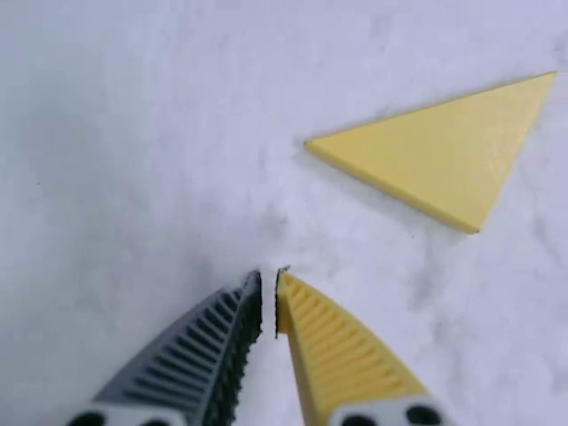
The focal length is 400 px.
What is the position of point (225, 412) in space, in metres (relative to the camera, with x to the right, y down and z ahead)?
(-0.010, 0.043, 0.085)

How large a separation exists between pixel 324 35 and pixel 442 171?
6.4cm

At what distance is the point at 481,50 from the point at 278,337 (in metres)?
0.121

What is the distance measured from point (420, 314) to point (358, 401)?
0.203 ft

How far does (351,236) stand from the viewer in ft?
0.446

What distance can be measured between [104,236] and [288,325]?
0.072 m

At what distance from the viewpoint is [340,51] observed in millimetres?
144

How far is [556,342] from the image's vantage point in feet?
0.426

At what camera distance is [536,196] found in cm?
13.6

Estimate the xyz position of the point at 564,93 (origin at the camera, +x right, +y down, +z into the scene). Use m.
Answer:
(0.100, -0.039, 0.139)

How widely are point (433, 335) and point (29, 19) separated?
7.21 inches

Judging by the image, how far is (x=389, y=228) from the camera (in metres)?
0.136

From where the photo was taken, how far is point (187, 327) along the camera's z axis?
10.0cm

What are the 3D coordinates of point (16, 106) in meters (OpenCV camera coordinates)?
(-0.094, -0.037, 0.147)

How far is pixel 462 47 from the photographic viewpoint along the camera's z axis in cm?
14.2

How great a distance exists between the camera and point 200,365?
0.292 feet

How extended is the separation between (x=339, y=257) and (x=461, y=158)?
0.051 m

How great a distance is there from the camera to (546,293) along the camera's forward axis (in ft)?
0.432
